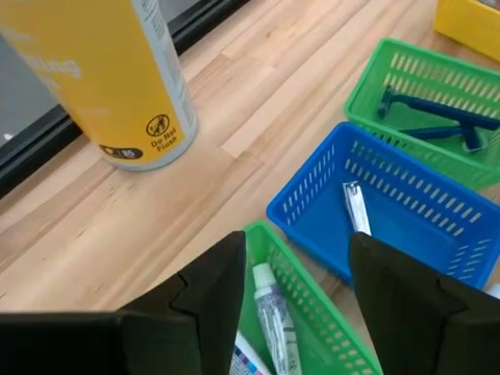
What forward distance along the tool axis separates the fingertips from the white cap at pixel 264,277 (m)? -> 0.13 metres
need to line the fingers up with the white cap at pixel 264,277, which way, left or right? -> left
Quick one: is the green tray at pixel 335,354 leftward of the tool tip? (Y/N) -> N
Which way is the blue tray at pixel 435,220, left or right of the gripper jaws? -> right
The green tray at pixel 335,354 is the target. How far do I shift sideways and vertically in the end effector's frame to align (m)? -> right by 0.04 metres / down by 0.14 metres
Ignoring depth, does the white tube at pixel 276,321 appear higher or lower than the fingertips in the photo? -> lower
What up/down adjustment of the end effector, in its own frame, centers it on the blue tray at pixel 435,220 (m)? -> down by 0.07 metres
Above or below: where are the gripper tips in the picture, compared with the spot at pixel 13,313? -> above
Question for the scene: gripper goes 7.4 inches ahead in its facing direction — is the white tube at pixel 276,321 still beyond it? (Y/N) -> N
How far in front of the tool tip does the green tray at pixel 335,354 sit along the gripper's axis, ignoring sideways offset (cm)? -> 9 centimetres
